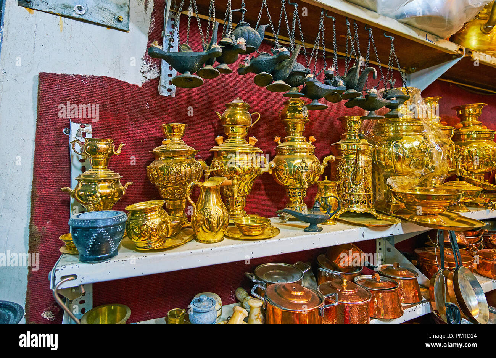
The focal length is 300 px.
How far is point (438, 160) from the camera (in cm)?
115.7
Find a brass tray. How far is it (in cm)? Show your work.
Location: (448, 218)
Edges: (377, 210), (484, 224)
Apparent span = sqrt((484 - 377)^2 + (224 - 210)^2) = 108 px
Actual span: about 39.7 cm
Distance from the camera = focal length * actual span / apparent span = 300 * 39.7 / 108 = 110.3 cm
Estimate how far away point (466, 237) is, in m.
1.496
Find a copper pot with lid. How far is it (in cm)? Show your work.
Location: (293, 303)
Edges: (251, 292), (337, 304)
Apparent span = sqrt((337 - 251)^2 + (304 - 292)^2) = 87 px
Actual span: about 26.1 cm
Distance from the camera = focal length * actual span / apparent span = 300 * 26.1 / 87 = 90.0 cm
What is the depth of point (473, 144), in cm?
147.2
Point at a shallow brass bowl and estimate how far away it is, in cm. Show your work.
Location: (427, 200)
Edges: (396, 199), (461, 198)
Apparent span = sqrt((461 - 396)^2 + (199 - 198)^2) = 65 px
Actual span: about 22.2 cm
Distance from the camera = focal length * actual span / apparent span = 300 * 22.2 / 65 = 102.5 cm
